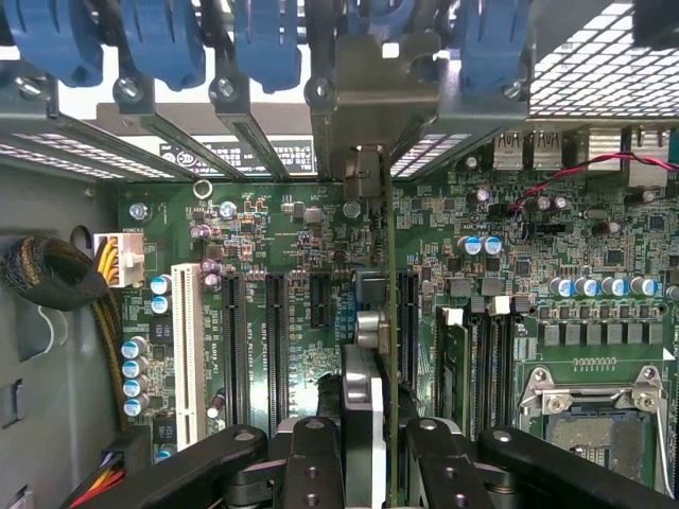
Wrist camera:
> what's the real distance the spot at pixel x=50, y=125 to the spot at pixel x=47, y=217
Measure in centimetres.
8
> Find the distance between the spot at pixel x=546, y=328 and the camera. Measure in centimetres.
20
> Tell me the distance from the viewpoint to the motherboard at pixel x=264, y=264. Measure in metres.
0.20
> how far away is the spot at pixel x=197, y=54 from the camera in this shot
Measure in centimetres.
8
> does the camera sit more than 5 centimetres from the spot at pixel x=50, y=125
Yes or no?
yes
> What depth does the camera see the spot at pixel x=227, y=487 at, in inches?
4
